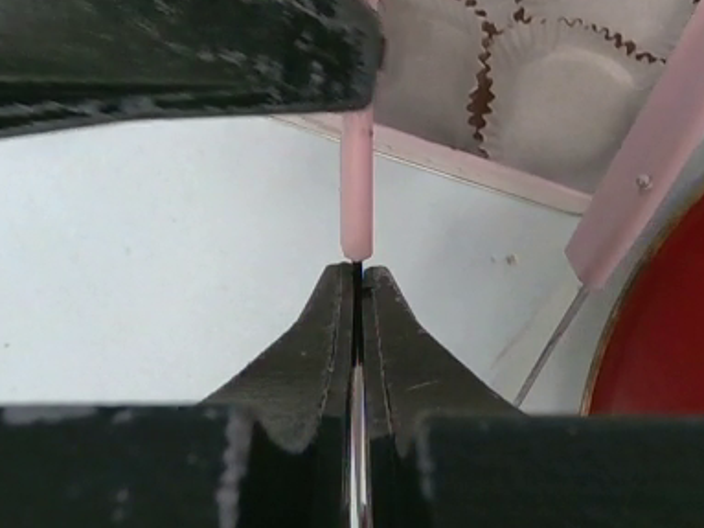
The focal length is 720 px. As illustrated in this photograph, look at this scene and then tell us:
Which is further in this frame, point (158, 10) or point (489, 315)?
point (489, 315)

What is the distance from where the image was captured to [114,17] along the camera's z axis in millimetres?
77

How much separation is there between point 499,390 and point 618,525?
0.850 feet

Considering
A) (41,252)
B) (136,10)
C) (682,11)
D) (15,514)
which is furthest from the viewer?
(41,252)

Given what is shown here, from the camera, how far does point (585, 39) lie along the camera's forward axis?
0.251 meters

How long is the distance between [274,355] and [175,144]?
22.1 centimetres

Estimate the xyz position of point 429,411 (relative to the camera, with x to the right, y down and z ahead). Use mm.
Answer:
(8, 15, 78)

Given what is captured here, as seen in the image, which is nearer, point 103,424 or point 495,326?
point 103,424

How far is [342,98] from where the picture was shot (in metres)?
0.089

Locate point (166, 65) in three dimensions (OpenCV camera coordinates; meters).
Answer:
(-0.021, -0.023, 0.081)

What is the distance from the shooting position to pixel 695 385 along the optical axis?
27.1cm

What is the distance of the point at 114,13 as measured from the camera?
0.077 metres

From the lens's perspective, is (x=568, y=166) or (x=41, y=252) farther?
(x=41, y=252)

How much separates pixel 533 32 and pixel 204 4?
20.0 centimetres

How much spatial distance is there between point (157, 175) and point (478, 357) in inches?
5.96

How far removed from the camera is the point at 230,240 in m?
0.297

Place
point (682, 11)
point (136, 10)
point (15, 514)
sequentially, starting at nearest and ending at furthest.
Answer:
1. point (15, 514)
2. point (136, 10)
3. point (682, 11)

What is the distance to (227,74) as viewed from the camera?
0.083 metres

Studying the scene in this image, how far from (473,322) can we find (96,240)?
0.525 ft

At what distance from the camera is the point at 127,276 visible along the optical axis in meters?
0.303

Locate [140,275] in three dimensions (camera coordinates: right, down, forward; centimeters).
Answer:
(-8.8, 0.4, 30.3)

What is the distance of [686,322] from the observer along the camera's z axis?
0.889 feet

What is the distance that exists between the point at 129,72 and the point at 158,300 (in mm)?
231
